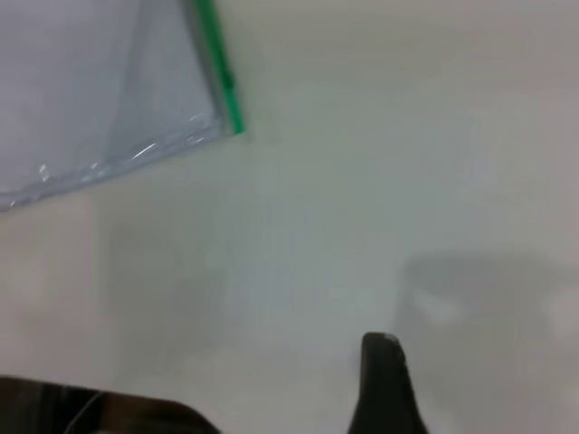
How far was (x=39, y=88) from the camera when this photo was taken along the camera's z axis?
457 millimetres

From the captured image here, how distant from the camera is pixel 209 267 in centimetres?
42.0

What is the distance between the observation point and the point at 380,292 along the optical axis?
398mm

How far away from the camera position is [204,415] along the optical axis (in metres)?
0.41

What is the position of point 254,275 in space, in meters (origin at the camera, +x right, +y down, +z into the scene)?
(-0.023, 0.040, 0.414)

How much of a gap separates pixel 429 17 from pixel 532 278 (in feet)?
0.67

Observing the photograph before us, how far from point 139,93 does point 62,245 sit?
0.14m

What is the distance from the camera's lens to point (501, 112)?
15.66 inches

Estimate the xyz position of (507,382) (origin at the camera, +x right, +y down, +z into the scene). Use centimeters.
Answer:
(15.1, 11.0, 37.8)

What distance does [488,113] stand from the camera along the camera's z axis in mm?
399

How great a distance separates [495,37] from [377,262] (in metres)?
0.18

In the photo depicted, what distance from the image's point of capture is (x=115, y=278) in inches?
17.00

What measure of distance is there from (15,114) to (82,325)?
18.4cm

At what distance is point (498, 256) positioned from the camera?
0.39m

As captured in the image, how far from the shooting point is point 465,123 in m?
0.40

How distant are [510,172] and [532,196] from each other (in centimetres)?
2.2

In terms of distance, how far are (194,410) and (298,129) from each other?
8.88 inches

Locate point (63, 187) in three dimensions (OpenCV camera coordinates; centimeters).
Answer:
(-17.7, -2.7, 44.5)
